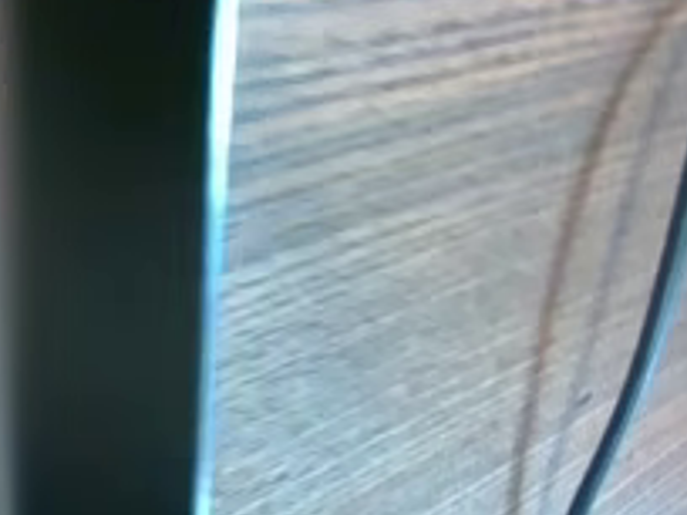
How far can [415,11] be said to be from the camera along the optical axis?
14.2 centimetres

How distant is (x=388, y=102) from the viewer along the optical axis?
0.14 m

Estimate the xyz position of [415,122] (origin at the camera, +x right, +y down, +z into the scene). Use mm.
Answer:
(8, -17, 151)

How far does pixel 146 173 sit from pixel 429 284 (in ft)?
0.41

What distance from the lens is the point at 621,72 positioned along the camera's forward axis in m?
0.19

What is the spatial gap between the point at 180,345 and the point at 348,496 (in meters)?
0.13

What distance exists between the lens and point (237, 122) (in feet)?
0.40

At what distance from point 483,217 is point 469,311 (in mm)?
18

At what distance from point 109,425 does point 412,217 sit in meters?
0.11

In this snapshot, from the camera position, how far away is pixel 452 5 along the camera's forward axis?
0.485ft

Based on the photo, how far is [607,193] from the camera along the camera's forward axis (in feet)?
0.69

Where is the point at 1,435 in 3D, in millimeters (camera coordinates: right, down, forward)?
(-16, 8, 49)

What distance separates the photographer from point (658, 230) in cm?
23.5

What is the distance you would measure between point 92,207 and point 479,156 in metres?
0.12

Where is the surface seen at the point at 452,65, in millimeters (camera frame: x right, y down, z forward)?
(13, -25, 153)

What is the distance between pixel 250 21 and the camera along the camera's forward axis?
11.9 cm

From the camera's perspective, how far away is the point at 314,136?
135mm
